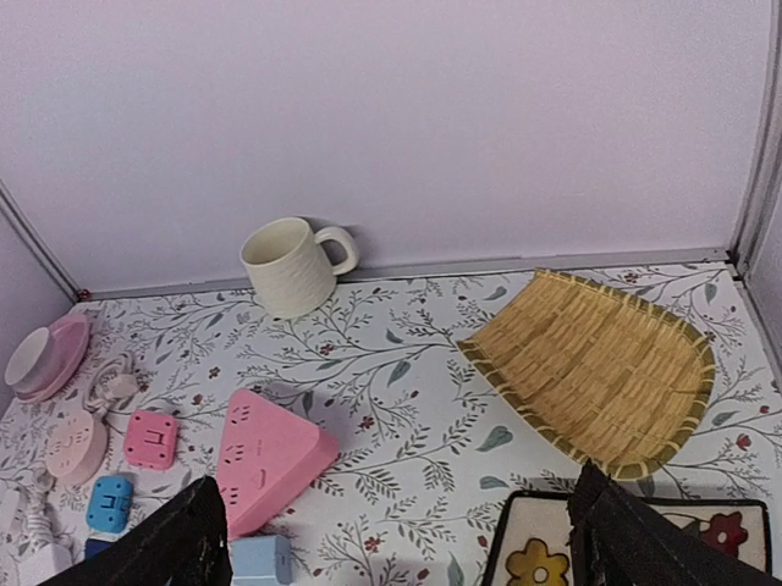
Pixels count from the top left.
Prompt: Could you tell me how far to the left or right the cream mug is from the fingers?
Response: From here, 11 cm to the left.

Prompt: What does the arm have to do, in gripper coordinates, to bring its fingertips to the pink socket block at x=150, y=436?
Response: The gripper should go 26 cm to the left, 21 cm down and 21 cm forward.

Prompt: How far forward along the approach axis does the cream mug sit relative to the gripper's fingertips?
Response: Looks like 35 cm.

